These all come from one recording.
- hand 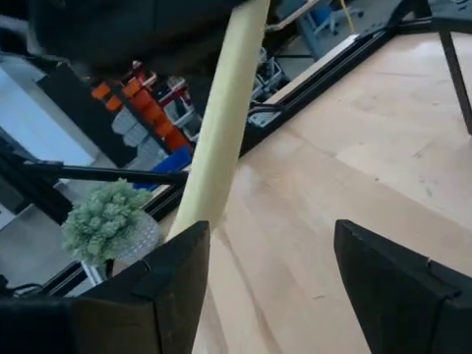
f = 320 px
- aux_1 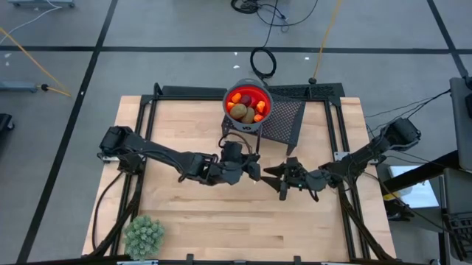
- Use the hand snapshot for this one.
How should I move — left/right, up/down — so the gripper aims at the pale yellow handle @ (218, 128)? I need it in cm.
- left: 1.8 cm and up: 3.4 cm
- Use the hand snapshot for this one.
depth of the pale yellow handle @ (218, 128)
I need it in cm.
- 10.9 cm
